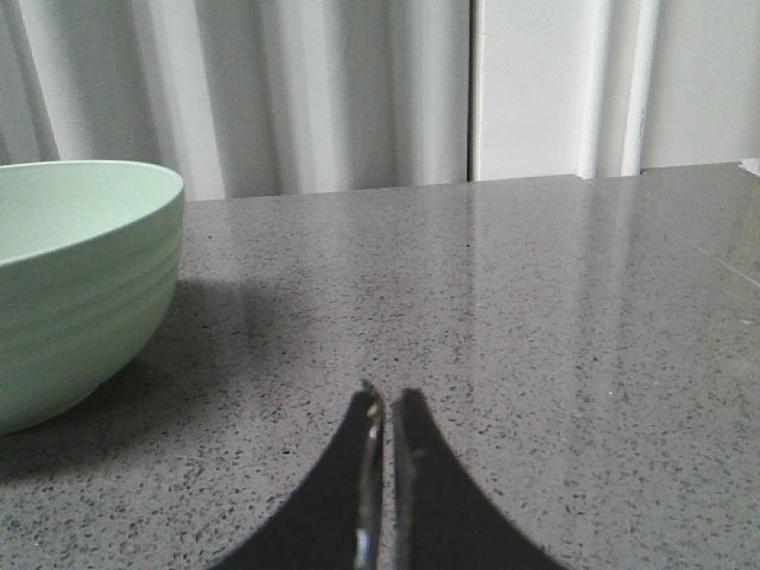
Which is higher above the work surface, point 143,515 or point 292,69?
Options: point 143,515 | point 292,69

point 292,69

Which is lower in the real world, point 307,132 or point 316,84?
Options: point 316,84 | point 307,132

point 307,132

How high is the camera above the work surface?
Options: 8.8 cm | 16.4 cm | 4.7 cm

16.4 cm

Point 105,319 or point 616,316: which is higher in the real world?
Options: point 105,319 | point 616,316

point 105,319

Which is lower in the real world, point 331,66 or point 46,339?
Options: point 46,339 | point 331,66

point 46,339

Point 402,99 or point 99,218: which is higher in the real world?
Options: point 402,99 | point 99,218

point 402,99

